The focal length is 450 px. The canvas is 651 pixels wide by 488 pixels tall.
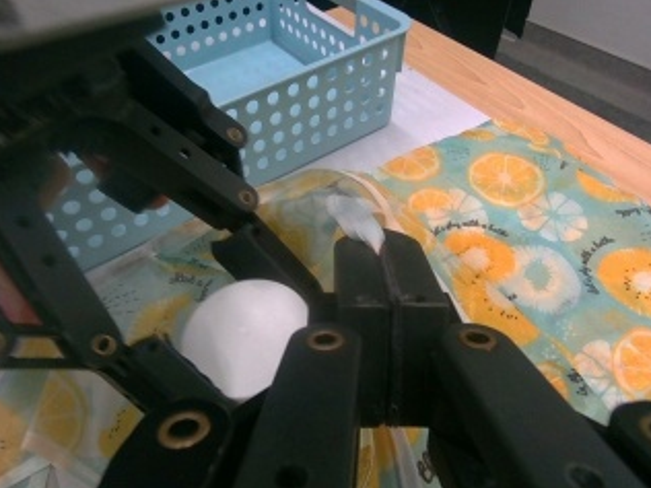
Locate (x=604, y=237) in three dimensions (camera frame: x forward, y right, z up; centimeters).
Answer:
(27.1, 17.2, 0.4)

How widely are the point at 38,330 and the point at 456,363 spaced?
9.3 centimetres

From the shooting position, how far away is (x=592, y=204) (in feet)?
0.941

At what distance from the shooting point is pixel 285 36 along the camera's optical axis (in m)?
0.446

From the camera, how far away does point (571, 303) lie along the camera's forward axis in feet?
0.810

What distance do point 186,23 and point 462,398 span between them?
17.63 inches

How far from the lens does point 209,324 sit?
0.121 meters

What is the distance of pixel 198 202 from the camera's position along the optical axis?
0.148 meters

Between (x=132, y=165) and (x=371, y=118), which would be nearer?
(x=132, y=165)

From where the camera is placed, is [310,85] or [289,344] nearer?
[289,344]

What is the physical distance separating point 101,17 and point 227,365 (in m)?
0.080

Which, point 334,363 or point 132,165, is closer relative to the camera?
point 334,363

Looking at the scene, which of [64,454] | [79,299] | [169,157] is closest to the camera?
[79,299]

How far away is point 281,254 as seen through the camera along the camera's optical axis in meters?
0.142

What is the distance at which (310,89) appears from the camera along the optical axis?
29.1 centimetres

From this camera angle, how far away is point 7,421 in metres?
0.224

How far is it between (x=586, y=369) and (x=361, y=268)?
0.609 feet

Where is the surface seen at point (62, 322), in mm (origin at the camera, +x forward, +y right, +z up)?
(104, -60, -18)

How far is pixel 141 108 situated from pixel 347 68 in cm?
19.8

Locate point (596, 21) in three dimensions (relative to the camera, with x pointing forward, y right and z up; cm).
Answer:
(144.1, 89.0, 73.1)

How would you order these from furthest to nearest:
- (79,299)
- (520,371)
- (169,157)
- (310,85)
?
(310,85), (169,157), (79,299), (520,371)

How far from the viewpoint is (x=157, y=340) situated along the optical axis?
0.095 metres

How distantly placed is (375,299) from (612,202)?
0.887ft
